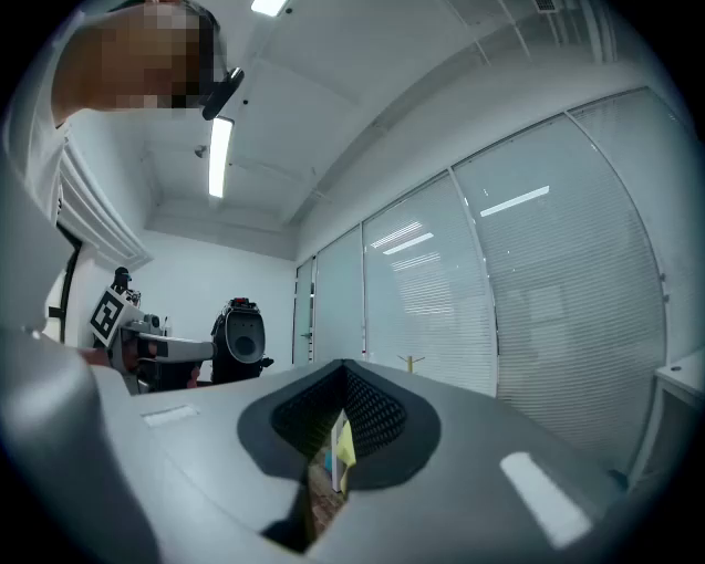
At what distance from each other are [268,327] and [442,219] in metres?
3.13

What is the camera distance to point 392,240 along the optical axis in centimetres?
152.0

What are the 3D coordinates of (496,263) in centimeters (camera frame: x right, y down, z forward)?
(86.3, -10.6, 82.1)

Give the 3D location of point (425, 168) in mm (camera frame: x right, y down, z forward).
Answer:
(668, -1029, 1274)

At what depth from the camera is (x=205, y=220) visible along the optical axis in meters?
2.48

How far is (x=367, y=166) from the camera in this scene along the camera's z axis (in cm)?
195.1

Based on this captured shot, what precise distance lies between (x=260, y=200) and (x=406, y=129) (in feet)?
9.18

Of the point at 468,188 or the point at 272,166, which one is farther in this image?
the point at 272,166

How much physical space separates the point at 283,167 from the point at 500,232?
2.84 meters

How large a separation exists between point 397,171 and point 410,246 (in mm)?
872

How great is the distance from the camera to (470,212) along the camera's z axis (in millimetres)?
968

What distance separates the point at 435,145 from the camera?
1.20 m

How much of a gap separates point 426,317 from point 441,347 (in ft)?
0.77

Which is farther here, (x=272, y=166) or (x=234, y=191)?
(x=234, y=191)

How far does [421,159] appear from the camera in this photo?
1.32m

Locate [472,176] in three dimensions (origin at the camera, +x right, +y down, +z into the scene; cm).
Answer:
(88.7, -77.6, 95.6)

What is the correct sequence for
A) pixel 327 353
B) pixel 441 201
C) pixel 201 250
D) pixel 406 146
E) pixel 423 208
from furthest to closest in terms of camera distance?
pixel 201 250 > pixel 327 353 > pixel 406 146 > pixel 423 208 > pixel 441 201

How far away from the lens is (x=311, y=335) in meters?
2.43

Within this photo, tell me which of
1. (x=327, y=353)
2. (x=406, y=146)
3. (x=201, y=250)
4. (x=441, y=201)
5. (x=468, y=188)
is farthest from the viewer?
(x=201, y=250)

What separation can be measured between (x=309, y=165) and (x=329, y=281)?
5.997ft

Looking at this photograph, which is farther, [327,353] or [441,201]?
[327,353]

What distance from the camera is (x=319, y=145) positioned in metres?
1.91

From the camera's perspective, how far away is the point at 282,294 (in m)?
3.16
